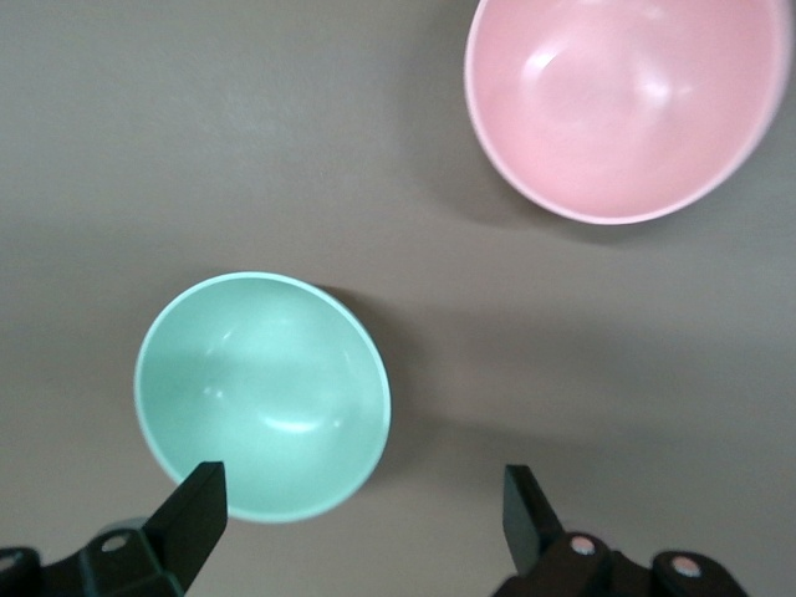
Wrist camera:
1. Does the TCP fall short of the pink bowl at (615, 108) after 0.07 m along its heading? Return a boolean.
true
2. Say whether the green bowl at (261, 378) is less than 0.1 m from the pincer tips. Return a boolean.
false
3. How far must the arm move sideways so the gripper is aligned with the pink bowl at (615, 108)?
0.125 m right.
